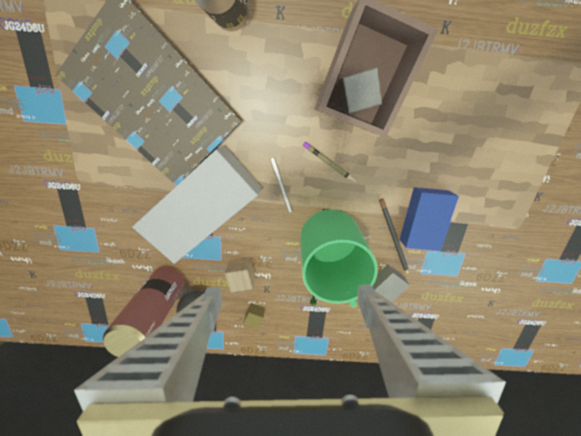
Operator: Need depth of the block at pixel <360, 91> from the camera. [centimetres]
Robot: I'd estimate 30.6 centimetres.
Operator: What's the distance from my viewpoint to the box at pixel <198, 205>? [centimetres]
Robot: It's 35.8 centimetres away.
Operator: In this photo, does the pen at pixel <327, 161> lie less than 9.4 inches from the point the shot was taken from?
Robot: no
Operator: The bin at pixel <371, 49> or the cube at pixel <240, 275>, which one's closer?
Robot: The nearer one is the bin.
